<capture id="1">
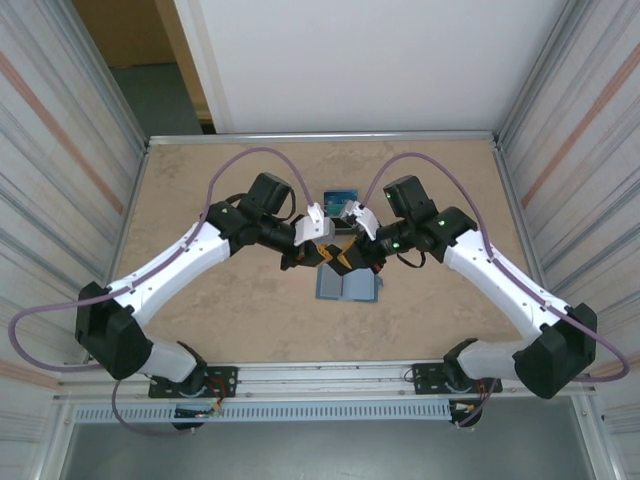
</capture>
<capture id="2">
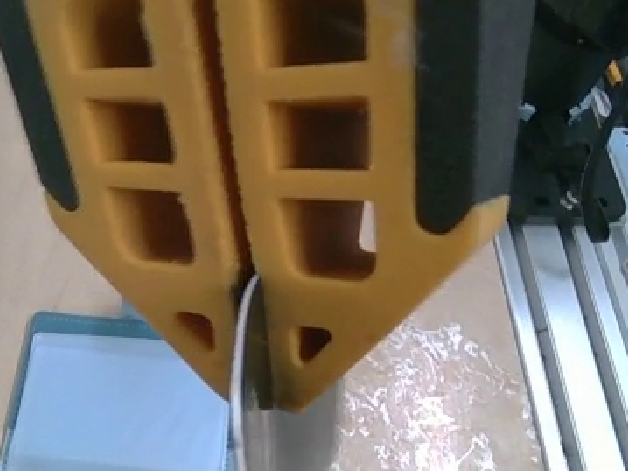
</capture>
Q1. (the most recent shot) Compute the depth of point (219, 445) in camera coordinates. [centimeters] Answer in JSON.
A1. {"answer_cm": 30.4}

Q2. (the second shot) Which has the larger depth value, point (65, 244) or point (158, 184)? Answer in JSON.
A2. {"answer": "point (65, 244)"}

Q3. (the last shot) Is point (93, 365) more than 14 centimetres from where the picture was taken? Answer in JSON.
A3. {"answer": true}

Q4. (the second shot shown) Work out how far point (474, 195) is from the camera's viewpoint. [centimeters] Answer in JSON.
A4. {"answer_cm": 6.8}

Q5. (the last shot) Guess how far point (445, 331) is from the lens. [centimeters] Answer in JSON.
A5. {"answer_cm": 36.3}

